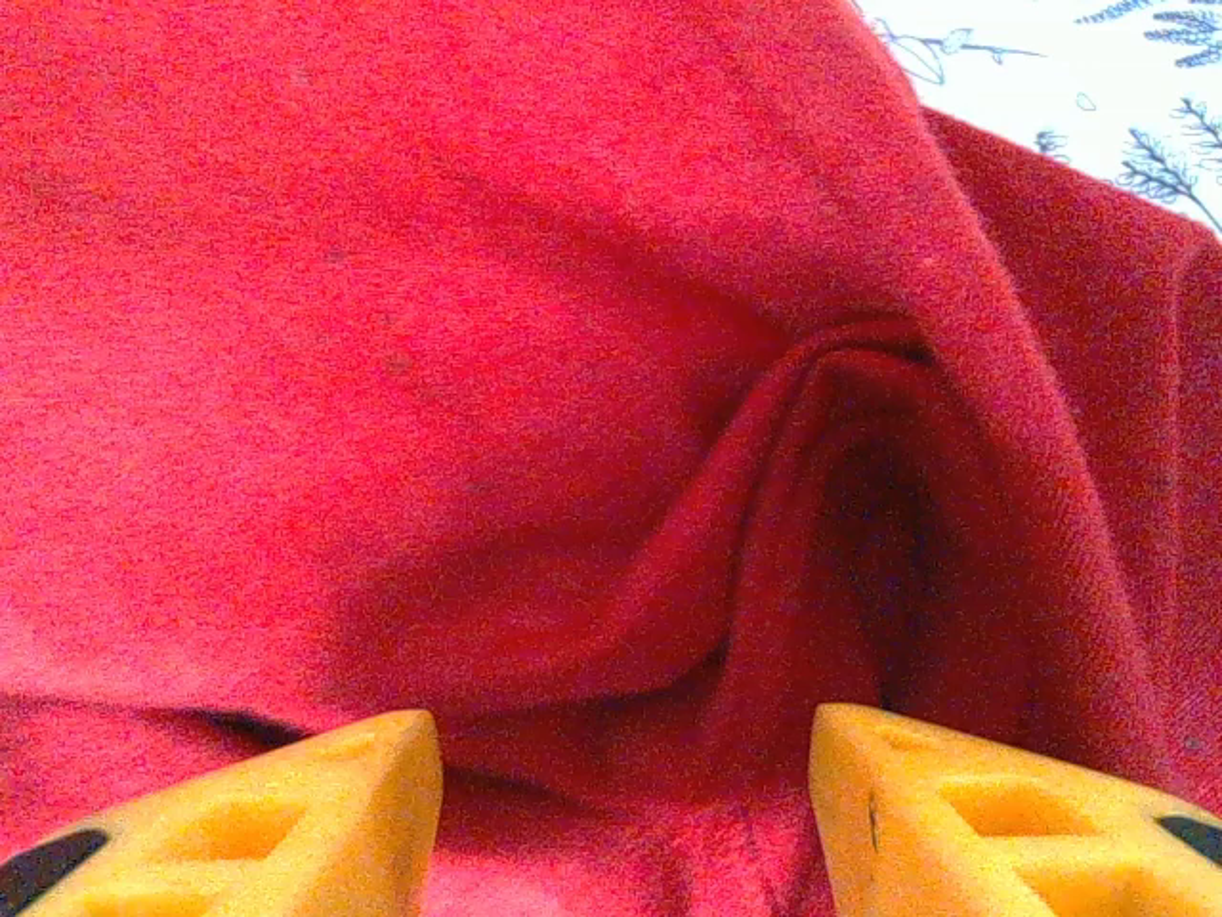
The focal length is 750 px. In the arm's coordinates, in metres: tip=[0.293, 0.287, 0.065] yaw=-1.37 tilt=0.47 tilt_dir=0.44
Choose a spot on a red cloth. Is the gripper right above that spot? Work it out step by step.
Red cloth: pixel (596, 383)
Spot straight below the gripper: (638, 701)
Error right in the image: about -0.005 m
Error up in the image: about 0.047 m
Image right, in the arm's axes = (cos(yaw), sin(yaw)) = (cos(-1.37), sin(-1.37)) = (0.199, -0.980)
Image up, in the arm's axes = (-sin(yaw), cos(yaw)) = (0.980, 0.199)
Move = error right * image right + error up * image up = -0.005 * (0.199, -0.980) + 0.047 * (0.980, 0.199) = (0.045, 0.014) m
Target = tip + move = (0.293, 0.287) + (0.045, 0.014) = (0.338, 0.301) m
Distance to move = sqrt(0.045^2 + 0.014^2) = 0.047 m
Lined up (within 0.02 m)? 0.047 >= 0.02, so no
